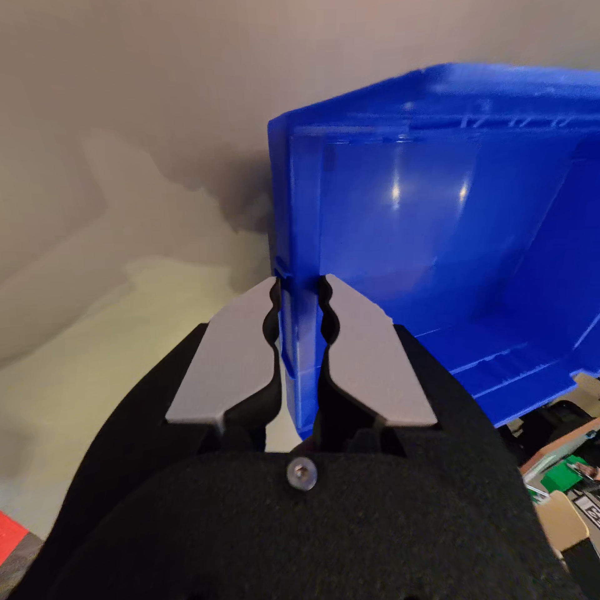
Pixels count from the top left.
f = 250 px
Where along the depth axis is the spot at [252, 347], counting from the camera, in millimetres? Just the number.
83
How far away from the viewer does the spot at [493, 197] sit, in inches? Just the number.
8.1
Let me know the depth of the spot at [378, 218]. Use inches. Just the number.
7.0
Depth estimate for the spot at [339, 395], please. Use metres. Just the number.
0.069
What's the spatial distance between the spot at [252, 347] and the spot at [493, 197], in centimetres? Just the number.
23.4
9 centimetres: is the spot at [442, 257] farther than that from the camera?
Yes.
